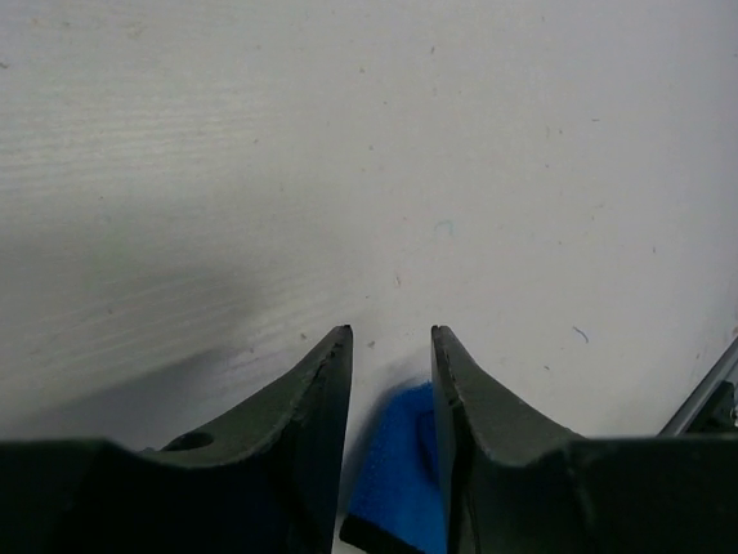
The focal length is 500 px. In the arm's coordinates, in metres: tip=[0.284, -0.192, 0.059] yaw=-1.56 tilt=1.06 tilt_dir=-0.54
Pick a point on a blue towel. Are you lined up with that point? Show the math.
Blue towel: pixel (396, 514)
Spot straight below the gripper: (305, 314)
Error right in the picture ≈ 0.036 m
Error up in the picture ≈ -0.083 m
Picture right, in the arm's axes = (cos(yaw), sin(yaw)) = (cos(-1.56), sin(-1.56)) = (0.011, -1.000)
Picture up, in the arm's axes = (-sin(yaw), cos(yaw)) = (1.000, 0.011)
Move = error right × picture right + error up × picture up = 0.036 × (0.011, -1.000) + (-0.083) × (1.000, 0.011) = (-0.083, -0.037) m
New position = tip + move = (0.284, -0.192) + (-0.083, -0.037) = (0.201, -0.229) m
Distance to move = √((-0.083)² + (-0.037)²) = 0.091 m
Lined up (within 0.02 m)? 0.091 ≥ 0.02, so no
